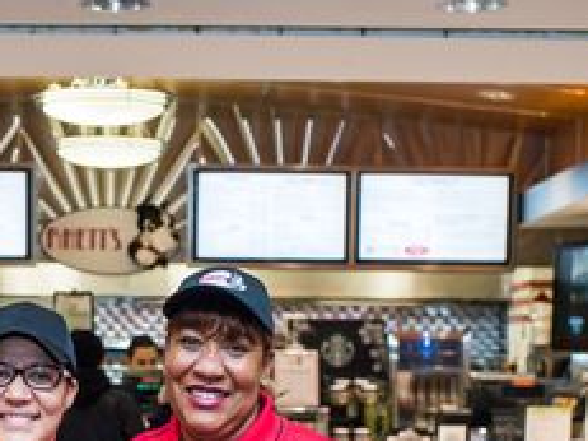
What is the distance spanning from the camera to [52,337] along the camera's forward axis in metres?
2.58

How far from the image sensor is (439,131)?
1113cm

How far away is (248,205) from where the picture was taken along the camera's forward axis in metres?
8.82

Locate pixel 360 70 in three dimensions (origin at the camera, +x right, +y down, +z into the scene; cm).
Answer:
(23, -53, 595)

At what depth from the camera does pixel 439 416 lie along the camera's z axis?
27.3ft

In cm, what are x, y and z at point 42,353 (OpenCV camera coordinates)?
(-39, 21, 257)

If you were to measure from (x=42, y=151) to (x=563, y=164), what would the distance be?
341 centimetres

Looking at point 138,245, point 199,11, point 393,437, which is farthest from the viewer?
point 138,245

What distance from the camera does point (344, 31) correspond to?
5375 millimetres

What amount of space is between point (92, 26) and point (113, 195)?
540cm

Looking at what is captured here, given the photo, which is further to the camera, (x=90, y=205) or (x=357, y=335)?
(x=90, y=205)

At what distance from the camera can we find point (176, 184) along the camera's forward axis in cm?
1069

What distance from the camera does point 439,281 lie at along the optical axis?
11.3 meters

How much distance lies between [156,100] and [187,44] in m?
3.11

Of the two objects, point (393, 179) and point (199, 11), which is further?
point (393, 179)

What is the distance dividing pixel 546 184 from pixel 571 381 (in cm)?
132

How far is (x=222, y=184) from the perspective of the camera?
28.8 feet

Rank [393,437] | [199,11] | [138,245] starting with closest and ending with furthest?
1. [199,11]
2. [393,437]
3. [138,245]

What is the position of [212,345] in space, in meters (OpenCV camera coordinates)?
(-0.13, 0.20, 2.67)

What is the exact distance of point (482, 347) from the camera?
11.8 m

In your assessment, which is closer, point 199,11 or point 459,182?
point 199,11

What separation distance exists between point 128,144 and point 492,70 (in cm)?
348

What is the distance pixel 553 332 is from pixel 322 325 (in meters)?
2.80
